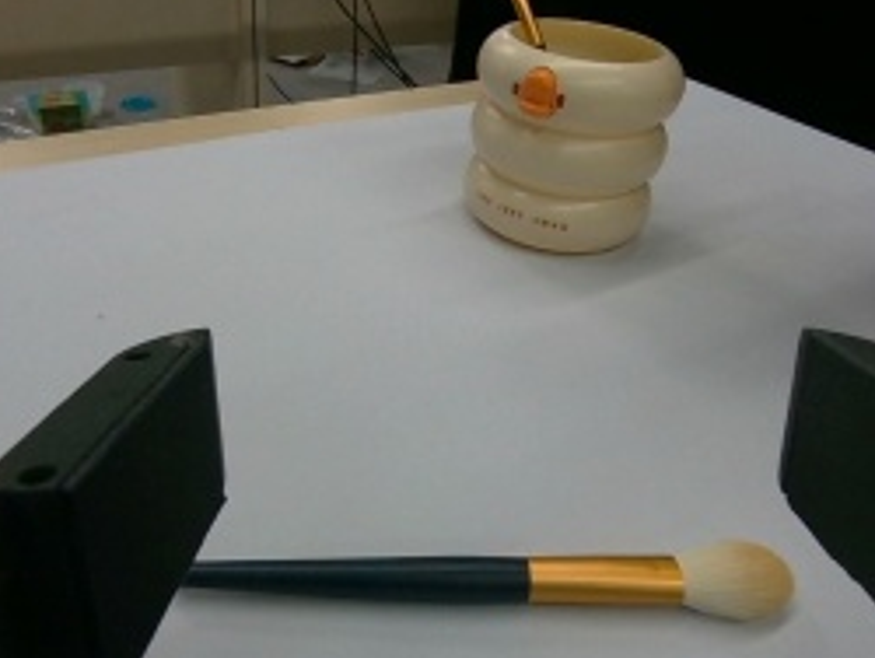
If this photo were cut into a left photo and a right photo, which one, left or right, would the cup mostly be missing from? Left
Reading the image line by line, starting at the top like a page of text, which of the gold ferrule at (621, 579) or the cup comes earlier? The cup
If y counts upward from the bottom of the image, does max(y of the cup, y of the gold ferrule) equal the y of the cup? Yes
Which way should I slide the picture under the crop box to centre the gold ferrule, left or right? Left
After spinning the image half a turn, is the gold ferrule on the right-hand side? No
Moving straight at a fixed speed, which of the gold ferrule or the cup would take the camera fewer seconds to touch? The gold ferrule
